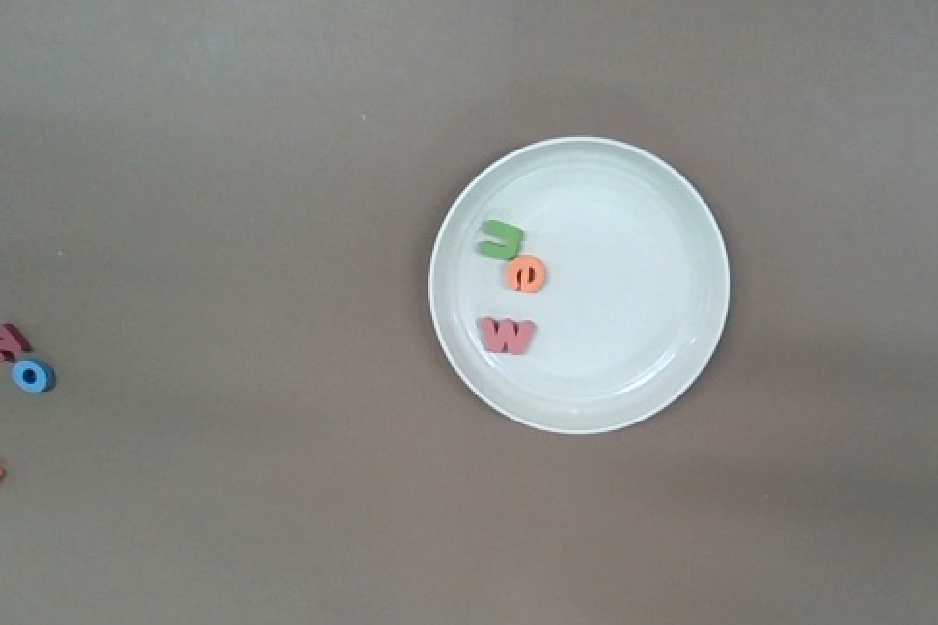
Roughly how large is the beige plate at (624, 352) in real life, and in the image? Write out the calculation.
Real span ≈ 20.0 cm
Opposite edges: (429, 286), (730, 286)
Span in pixels = 730 − 429 = 301 px
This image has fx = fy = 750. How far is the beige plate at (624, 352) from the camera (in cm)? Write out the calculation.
Distance from the camera = focal length × real span / span in pixels = 750 × 20.0 / 301 = 49.8 cm
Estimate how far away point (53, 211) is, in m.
0.514
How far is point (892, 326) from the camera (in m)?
0.519
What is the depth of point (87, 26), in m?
0.476
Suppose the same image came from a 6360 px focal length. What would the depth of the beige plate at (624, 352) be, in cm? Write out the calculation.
Distance from the camera = focal length × real span / span in pixels = 6360 × 20.0 / 301 = 422.6 cm
